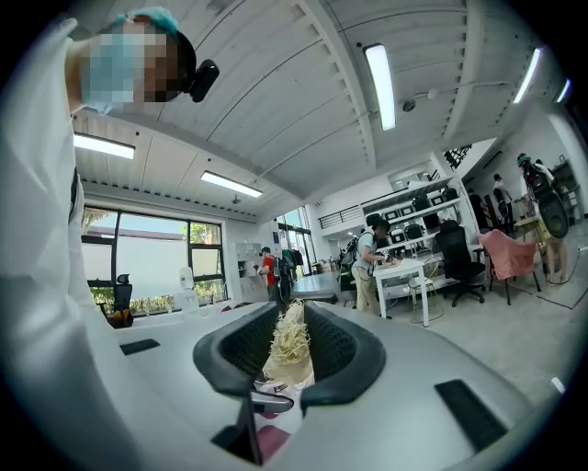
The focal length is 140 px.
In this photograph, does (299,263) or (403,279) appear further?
(299,263)

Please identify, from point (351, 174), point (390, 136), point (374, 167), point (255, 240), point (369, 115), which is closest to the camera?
point (369, 115)

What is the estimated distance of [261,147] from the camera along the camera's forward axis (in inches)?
77.54

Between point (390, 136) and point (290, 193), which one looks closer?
point (390, 136)

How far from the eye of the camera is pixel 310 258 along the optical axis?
544.7 centimetres

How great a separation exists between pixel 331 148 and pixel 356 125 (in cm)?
60.3

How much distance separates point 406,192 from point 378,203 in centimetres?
53.6

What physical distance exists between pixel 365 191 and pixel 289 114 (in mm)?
5843

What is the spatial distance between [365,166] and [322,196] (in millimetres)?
1279

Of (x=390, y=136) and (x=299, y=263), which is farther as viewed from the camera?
(x=299, y=263)

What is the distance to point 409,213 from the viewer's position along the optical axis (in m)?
1.98

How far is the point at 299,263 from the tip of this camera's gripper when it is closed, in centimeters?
495.7

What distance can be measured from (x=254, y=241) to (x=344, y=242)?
4.06 m

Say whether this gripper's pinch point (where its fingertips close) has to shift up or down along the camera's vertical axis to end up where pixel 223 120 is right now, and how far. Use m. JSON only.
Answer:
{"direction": "up", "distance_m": 1.496}

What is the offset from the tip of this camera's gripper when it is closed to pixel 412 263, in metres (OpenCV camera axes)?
(1.499, 0.317, 1.303)

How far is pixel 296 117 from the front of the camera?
60.70 inches

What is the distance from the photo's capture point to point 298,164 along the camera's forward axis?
2.54 m

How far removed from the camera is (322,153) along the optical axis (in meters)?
2.33

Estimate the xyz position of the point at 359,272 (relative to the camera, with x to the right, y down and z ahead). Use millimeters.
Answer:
(884, 516, 1711)

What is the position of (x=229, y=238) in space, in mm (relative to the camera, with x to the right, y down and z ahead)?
(-1821, 130, 3718)

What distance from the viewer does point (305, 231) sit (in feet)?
17.57

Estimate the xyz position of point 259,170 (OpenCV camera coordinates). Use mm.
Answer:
(-633, -1186, 2415)

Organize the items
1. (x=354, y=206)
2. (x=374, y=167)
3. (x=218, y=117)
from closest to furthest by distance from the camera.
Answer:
1. (x=218, y=117)
2. (x=374, y=167)
3. (x=354, y=206)

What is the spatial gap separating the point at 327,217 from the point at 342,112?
4265mm

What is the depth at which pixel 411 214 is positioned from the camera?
192.7 cm

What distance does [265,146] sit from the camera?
77.70 inches

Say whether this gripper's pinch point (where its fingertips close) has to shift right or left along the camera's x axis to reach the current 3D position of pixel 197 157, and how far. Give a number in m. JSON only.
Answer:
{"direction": "left", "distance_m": 1.529}
